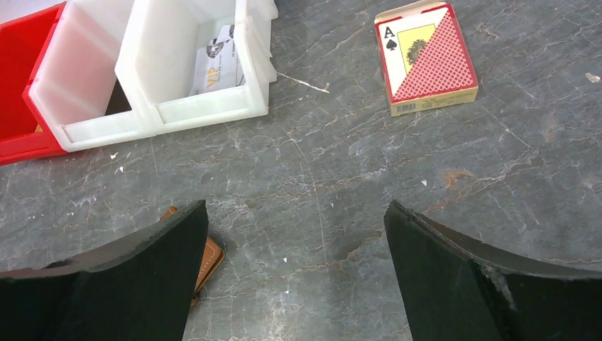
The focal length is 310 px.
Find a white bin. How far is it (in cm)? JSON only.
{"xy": [172, 25], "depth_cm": 33.5}
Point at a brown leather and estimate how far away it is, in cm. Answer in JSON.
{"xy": [214, 255], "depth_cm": 24.4}
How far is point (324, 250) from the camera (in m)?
0.236
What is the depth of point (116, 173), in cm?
33.8
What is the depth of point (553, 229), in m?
0.196
